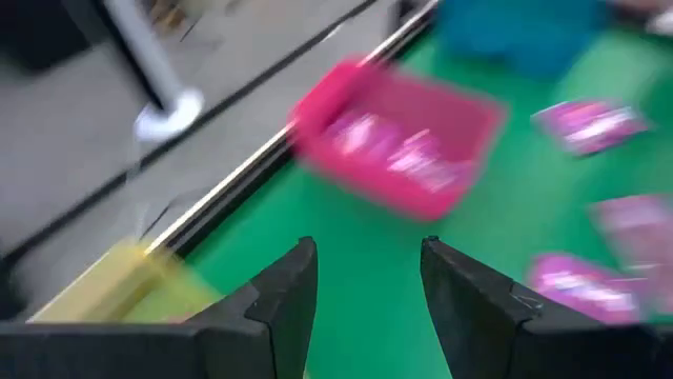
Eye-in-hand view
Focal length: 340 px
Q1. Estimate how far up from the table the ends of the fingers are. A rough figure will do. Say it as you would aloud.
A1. twenty centimetres

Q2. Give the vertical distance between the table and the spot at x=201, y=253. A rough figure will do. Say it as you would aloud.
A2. zero centimetres

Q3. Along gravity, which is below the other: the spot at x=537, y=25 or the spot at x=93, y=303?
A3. the spot at x=537, y=25

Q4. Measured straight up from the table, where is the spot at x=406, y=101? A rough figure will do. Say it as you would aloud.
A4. four centimetres

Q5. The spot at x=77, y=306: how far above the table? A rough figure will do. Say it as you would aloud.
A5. five centimetres

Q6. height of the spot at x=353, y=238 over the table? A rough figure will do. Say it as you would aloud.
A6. zero centimetres

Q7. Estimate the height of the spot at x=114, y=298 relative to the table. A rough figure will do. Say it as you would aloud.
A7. three centimetres

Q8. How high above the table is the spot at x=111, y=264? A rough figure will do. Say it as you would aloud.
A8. six centimetres

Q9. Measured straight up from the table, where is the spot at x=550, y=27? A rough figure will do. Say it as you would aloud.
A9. two centimetres

